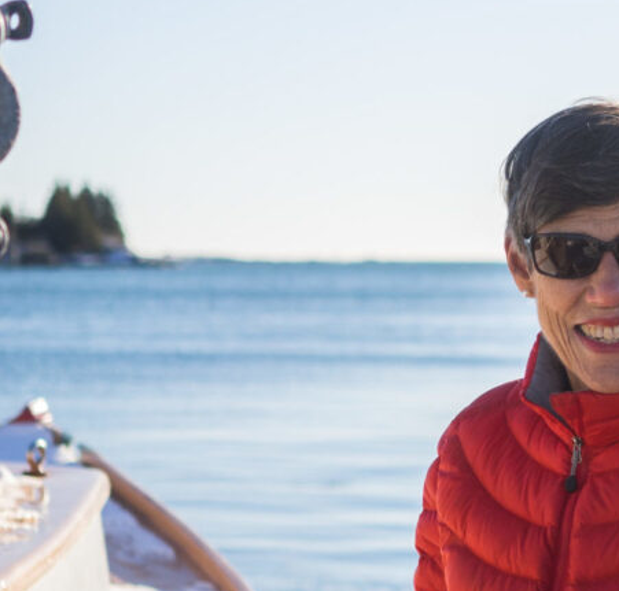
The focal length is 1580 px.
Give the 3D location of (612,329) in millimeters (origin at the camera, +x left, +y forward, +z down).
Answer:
(-490, 2529, 55)

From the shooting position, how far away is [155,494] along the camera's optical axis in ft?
92.0

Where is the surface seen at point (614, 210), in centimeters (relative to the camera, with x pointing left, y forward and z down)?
(-48, 247, -13)

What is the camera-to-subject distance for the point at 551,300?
255cm

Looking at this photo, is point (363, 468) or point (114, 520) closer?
point (114, 520)

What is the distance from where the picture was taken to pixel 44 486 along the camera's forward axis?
8.38 m

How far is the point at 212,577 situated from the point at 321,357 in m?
61.5

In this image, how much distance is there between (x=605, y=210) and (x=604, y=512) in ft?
1.56

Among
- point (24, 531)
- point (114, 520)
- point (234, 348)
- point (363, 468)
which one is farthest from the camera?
point (234, 348)

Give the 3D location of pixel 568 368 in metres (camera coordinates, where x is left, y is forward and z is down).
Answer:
(-0.43, 2.63, 0.12)

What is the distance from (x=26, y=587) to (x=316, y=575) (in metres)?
13.5

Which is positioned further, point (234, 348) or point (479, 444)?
point (234, 348)

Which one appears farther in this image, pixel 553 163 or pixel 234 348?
pixel 234 348

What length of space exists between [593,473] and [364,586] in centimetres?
1640

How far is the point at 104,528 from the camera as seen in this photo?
1264cm

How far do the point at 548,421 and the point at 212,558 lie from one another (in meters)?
9.23

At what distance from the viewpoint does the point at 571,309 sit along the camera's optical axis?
2.53 m

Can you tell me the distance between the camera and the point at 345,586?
61.2 feet

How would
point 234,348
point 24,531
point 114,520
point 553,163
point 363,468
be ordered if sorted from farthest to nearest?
point 234,348 > point 363,468 > point 114,520 > point 24,531 > point 553,163

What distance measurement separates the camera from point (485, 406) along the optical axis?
2803mm

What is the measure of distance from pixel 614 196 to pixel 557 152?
112 mm

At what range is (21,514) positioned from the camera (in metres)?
7.49

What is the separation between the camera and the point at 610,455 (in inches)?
97.8
